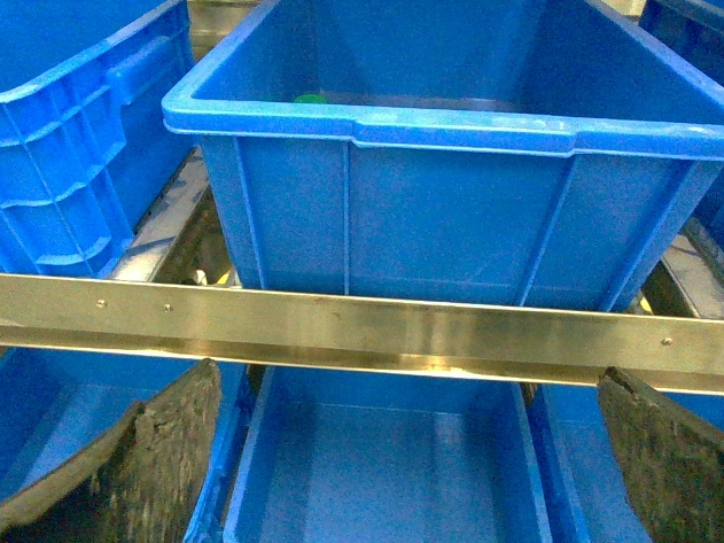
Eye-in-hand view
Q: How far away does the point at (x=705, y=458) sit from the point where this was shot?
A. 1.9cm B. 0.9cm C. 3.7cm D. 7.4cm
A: D. 7.4cm
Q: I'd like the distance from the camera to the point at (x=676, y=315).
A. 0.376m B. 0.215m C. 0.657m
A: A. 0.376m
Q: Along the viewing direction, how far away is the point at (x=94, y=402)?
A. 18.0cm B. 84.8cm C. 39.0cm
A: B. 84.8cm
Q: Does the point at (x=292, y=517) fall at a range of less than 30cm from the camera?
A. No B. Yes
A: A. No
